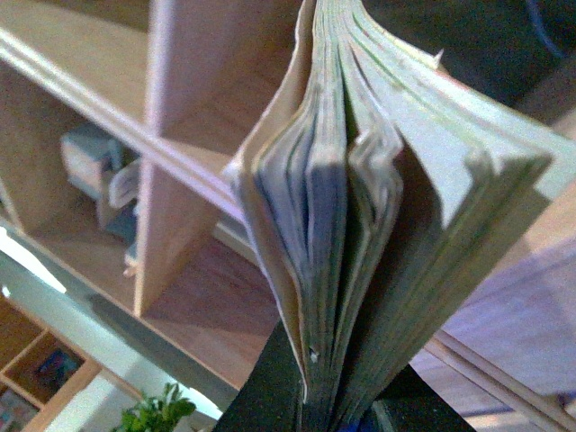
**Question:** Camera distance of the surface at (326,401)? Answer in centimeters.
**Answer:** 7.1 centimeters, roughly.

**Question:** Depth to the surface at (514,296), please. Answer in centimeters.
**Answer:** Roughly 30.8 centimeters from the viewpoint.

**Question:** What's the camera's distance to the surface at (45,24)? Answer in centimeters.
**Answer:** The surface at (45,24) sits about 42.0 centimeters away.

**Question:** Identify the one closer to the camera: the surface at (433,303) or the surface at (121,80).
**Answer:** That would be the surface at (433,303).

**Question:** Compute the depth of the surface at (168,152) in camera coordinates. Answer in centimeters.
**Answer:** The surface at (168,152) sits about 37.5 centimeters away.

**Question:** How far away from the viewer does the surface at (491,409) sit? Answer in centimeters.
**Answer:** 44.1 centimeters from the camera.

